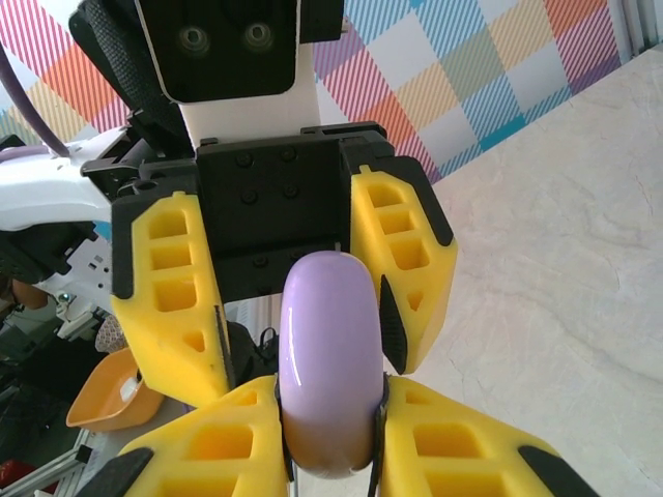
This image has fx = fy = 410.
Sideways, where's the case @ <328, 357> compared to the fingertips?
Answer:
left 1 millimeter
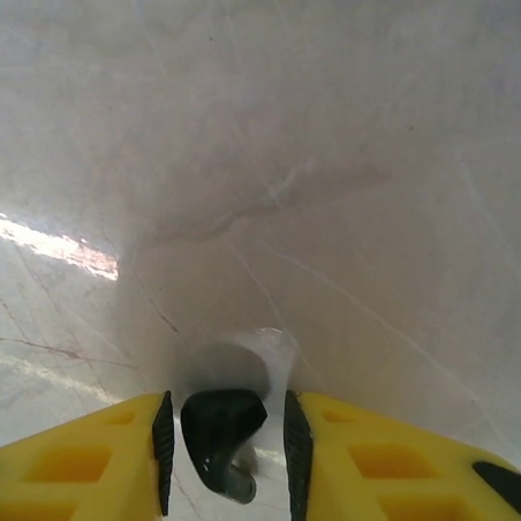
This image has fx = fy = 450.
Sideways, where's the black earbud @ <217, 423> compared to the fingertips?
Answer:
left 2 millimeters
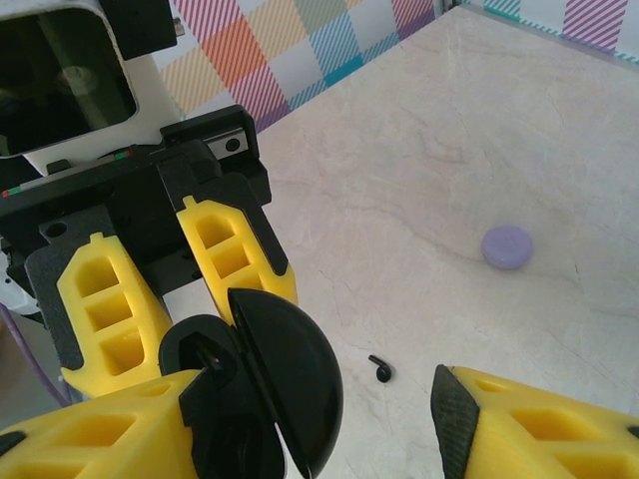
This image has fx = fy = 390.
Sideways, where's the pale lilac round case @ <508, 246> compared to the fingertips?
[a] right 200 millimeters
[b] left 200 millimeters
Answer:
a
